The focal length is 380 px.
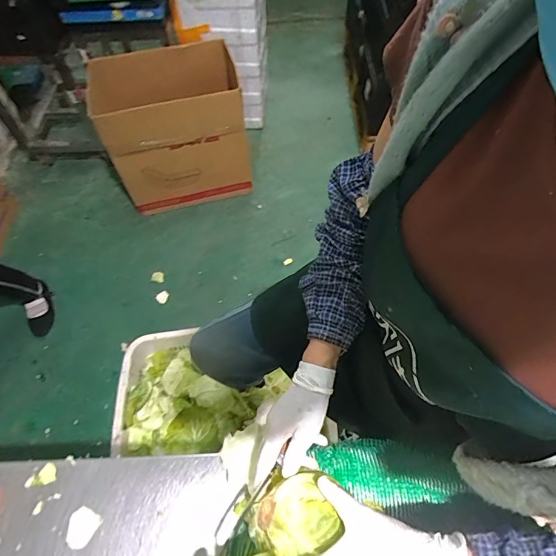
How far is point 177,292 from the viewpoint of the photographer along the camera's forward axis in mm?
1594

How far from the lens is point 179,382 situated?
45.30 inches

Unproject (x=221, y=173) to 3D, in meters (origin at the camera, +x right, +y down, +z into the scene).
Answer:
(-0.251, -0.467, 1.688)

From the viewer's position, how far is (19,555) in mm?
478

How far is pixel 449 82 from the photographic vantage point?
8.55 inches

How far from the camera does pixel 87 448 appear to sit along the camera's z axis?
4.151ft

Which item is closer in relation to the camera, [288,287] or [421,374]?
[421,374]

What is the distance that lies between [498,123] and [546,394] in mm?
153

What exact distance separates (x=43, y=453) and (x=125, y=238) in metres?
0.90

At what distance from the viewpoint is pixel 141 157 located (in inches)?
59.95

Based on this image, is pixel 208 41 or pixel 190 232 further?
pixel 190 232

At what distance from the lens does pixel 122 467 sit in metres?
0.53

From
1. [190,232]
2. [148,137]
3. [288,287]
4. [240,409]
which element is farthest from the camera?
[190,232]

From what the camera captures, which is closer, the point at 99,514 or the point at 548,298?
the point at 548,298

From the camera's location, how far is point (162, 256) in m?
1.70

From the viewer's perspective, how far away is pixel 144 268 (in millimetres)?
1656

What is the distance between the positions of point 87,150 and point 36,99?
364 mm

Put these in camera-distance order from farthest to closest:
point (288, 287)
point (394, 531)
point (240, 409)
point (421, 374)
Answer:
point (240, 409), point (288, 287), point (394, 531), point (421, 374)

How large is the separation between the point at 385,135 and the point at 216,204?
1464mm

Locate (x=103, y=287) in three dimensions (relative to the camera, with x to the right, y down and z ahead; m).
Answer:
(-0.741, 0.040, 1.606)

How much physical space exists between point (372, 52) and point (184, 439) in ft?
5.19

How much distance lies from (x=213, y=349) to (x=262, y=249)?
1.01m

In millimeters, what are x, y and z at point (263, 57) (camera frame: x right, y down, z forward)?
(-65, -1007, 1732)
